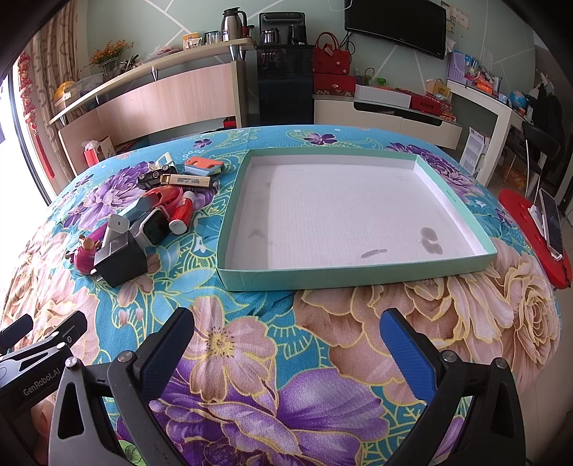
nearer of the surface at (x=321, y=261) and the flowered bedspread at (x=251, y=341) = flowered bedspread at (x=251, y=341)
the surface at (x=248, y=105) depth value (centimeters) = 130.1
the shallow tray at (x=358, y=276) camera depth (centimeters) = 17.2
